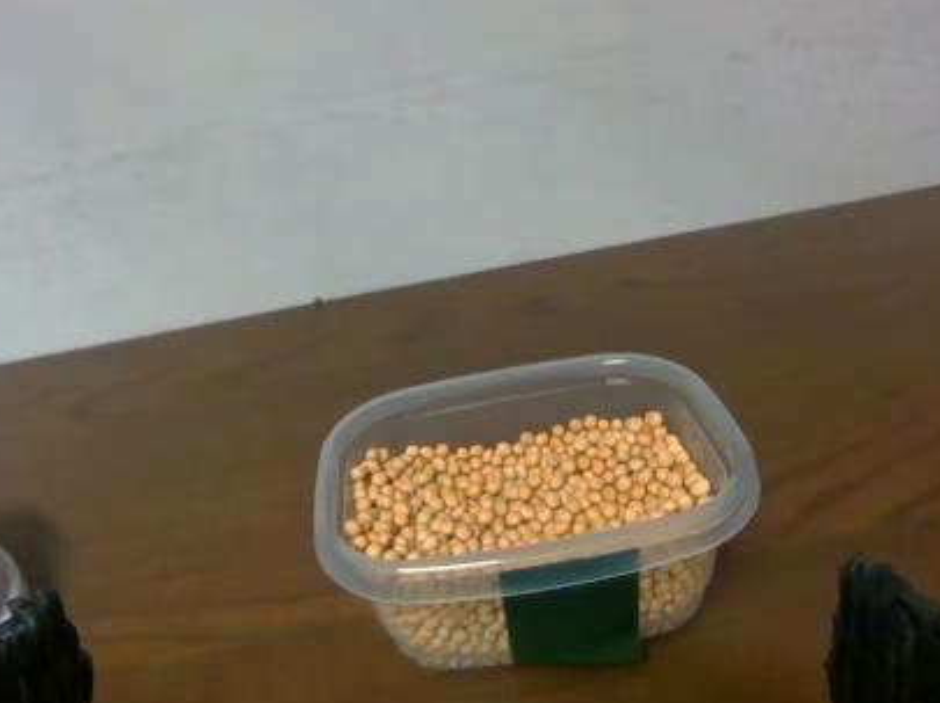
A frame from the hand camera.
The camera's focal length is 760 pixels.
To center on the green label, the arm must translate right.
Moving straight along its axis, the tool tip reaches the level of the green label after 5.3 inches.
